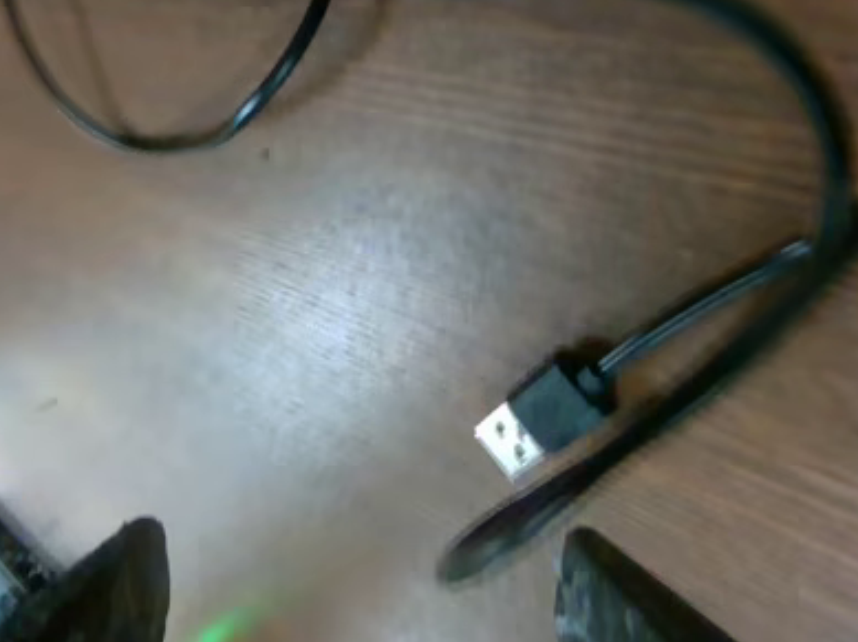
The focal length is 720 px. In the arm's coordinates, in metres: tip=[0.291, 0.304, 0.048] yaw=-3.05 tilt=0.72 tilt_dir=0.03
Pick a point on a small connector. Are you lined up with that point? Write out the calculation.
Small connector: at (559, 407)
Where the gripper would land, going straight down: (554, 407)
Error right in the picture ≈ 0.001 m
Error up in the picture ≈ 0.000 m
Picture right, in the arm's axes = (cos(yaw), sin(yaw)) = (cos(-3.05), sin(-3.05)) = (-0.996, -0.091)
Picture up, in the arm's axes = (-sin(yaw), cos(yaw)) = (0.091, -0.996)
Move = error right * picture right + error up * picture up = 0.001 * (-0.996, -0.091) + 0.000 * (0.091, -0.996) = (-0.001, 0.000) m
Target = tip + move = (0.291, 0.304) + (-0.001, 0.000) = (0.290, 0.304) m
Distance to move = sqrt((-0.001)^2 + 0.000^2) = 0.001 m
Lined up (within 0.02 m)? 0.001 < 0.02, so yes
